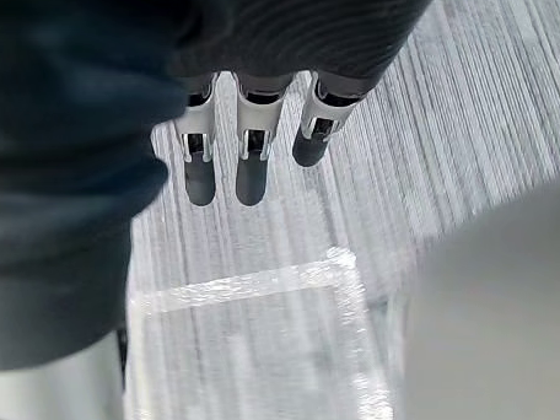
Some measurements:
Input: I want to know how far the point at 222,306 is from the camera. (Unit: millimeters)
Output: about 592 mm
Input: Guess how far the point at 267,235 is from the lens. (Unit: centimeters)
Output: about 58.4 cm
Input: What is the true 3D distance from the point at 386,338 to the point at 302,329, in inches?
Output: about 4.4 in
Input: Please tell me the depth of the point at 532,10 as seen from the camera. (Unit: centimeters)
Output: about 51.2 cm
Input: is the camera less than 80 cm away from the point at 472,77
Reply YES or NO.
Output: YES
